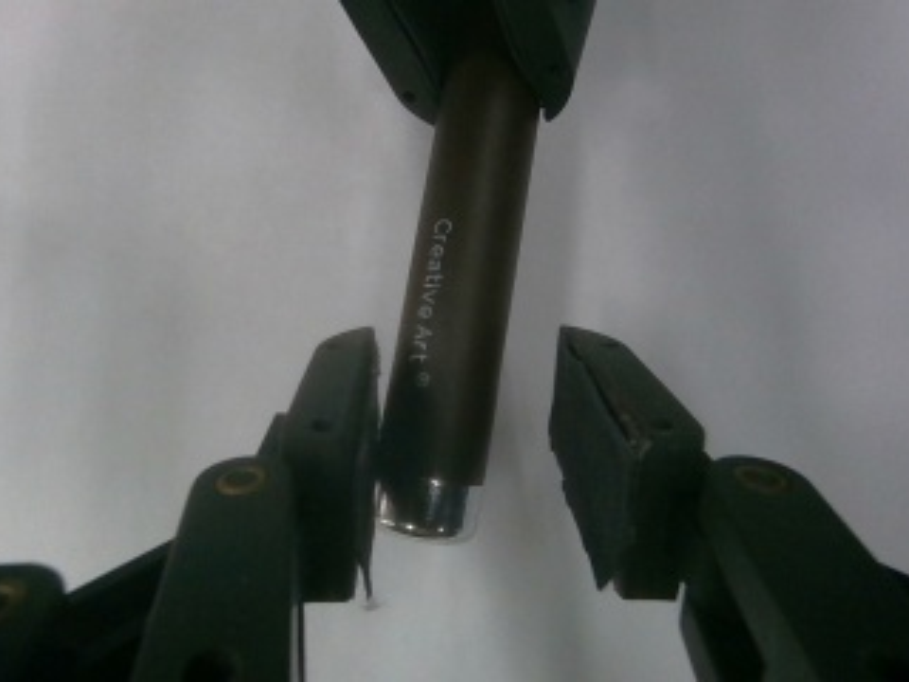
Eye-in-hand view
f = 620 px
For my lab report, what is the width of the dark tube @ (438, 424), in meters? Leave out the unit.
0.017
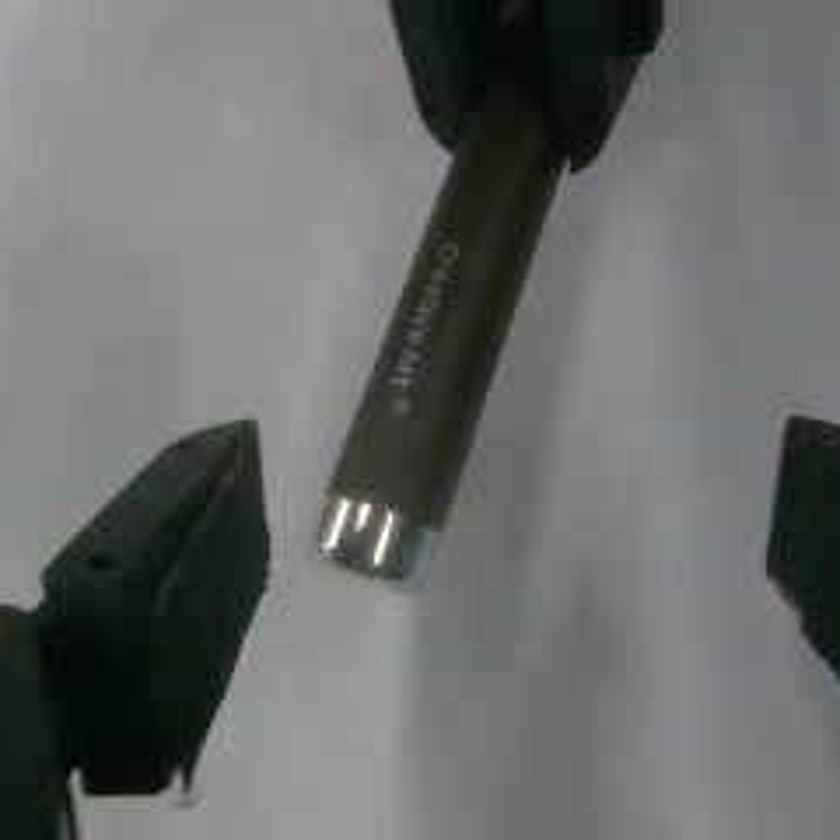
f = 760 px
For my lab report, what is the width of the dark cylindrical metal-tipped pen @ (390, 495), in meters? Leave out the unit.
0.017
